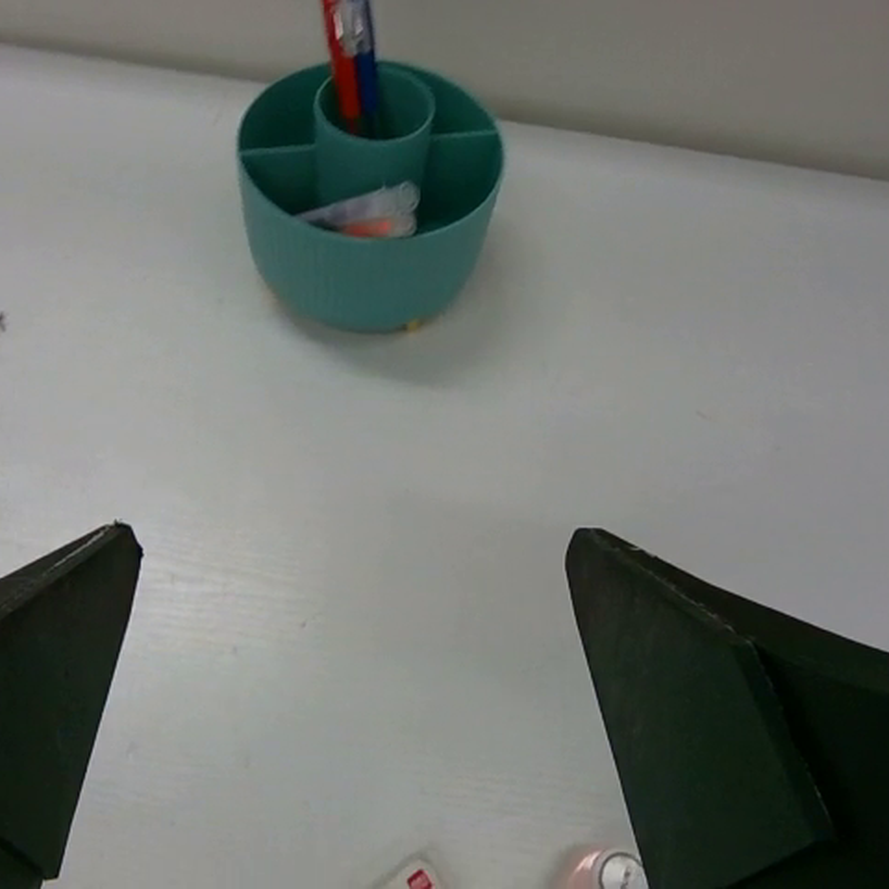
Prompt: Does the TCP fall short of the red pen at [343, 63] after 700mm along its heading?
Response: No.

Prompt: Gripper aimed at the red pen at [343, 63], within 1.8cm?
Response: No.

